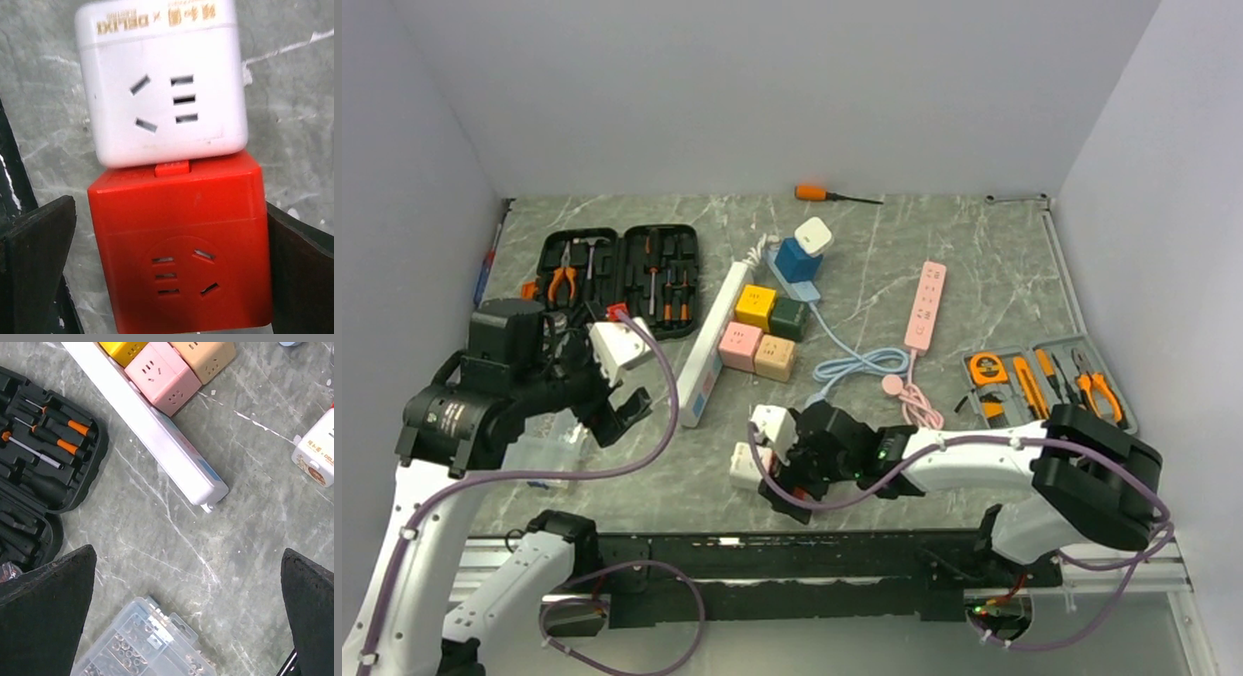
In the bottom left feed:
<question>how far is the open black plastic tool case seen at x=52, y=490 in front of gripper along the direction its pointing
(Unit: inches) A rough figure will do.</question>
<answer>9 inches</answer>
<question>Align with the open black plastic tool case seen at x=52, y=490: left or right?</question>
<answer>Left</answer>
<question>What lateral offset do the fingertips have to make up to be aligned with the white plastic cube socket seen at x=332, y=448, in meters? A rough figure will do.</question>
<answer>0.14 meters to the right</answer>
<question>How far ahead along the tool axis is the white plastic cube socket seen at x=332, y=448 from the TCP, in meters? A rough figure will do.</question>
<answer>0.17 meters</answer>
